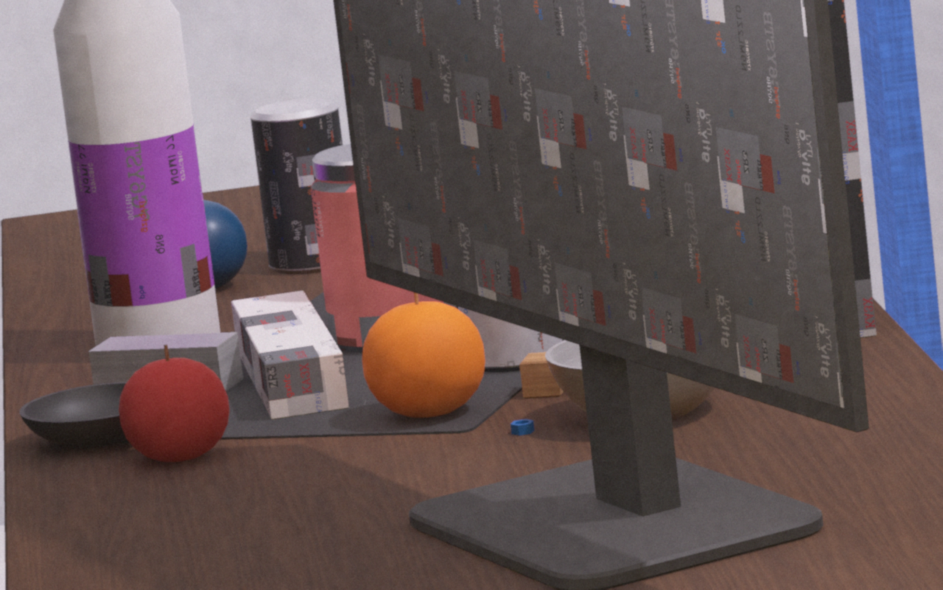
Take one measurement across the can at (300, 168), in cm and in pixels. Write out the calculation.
Physical size ≈ 13.0 cm
Endpoints: (292, 99), (314, 272)
Size in pixels = √((314 − 292)² + (272 − 99)²) = 174 px
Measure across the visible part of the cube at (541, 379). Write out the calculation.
Physical size ≈ 2.8 cm
Endpoints: (538, 353), (543, 397)
Size in pixels = √((543 − 538)² + (397 − 353)²) = 44 px
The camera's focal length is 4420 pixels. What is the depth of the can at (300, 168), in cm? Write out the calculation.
Depth = focal length × physical size / size in pixels = 4420 × 13.0 / 174 = 330.2 cm
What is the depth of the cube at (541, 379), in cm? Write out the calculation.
Depth = focal length × physical size / size in pixels = 4420 × 2.8 / 44 = 281.3 cm
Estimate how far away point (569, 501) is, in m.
2.548
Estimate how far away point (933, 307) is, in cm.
444.7
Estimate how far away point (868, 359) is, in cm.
284.0
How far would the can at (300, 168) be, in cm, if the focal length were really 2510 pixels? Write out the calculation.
Depth = focal length × physical size / size in pixels = 2510 × 13.0 / 174 = 187.5 cm
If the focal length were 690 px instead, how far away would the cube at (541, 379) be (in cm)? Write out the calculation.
Depth = focal length × physical size / size in pixels = 690 × 2.8 / 44 = 43.9 cm
